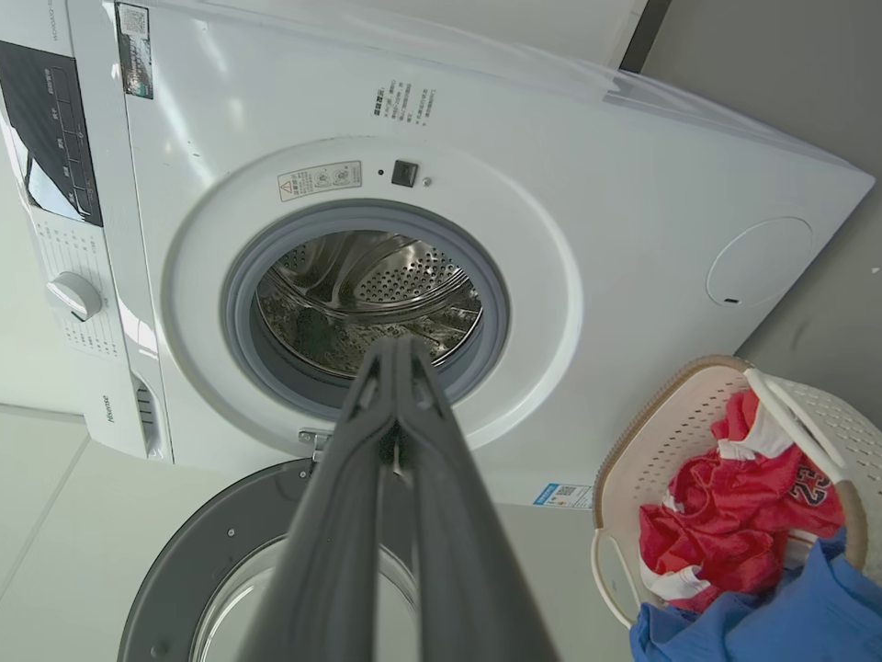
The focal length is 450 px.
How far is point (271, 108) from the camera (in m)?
0.374
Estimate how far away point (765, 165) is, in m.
0.412
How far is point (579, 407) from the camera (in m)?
0.610
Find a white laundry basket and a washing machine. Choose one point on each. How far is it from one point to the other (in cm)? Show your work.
White laundry basket: at (876, 485), depth ≈ 31.8 cm
Washing machine: at (322, 176), depth ≈ 43.2 cm
Gap in the image plane ≈ 50.0 cm
Depth gap = 43.2 − 31.8 = 11.4 cm
Straight-line distance = √(gap in the image plane² + depth gap²) = √(50.0² + 11.4²) = 51.3 cm
